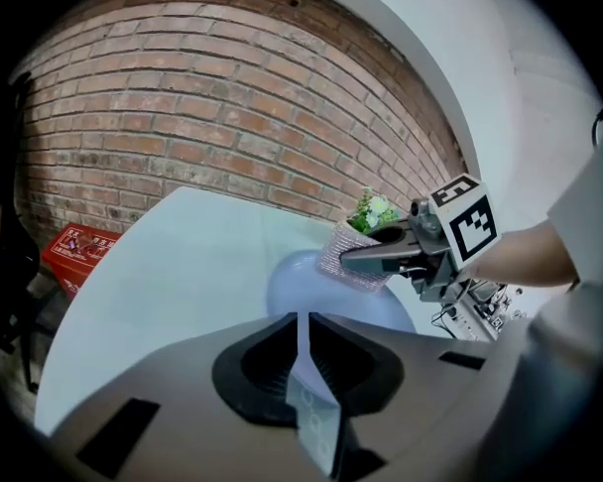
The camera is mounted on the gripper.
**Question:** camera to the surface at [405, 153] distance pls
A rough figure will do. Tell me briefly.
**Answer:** The estimated depth of the surface at [405, 153] from the camera is 49 cm.

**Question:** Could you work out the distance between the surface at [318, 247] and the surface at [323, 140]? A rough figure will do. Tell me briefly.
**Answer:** The Euclidean distance from the surface at [318, 247] to the surface at [323, 140] measures 32 cm.

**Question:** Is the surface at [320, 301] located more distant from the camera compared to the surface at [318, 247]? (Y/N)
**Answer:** N

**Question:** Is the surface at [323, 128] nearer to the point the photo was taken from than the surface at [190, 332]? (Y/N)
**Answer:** N

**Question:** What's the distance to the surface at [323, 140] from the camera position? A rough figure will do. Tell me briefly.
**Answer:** From the lens, the surface at [323, 140] is about 39 cm away.

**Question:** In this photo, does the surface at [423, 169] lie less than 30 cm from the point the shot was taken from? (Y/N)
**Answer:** N

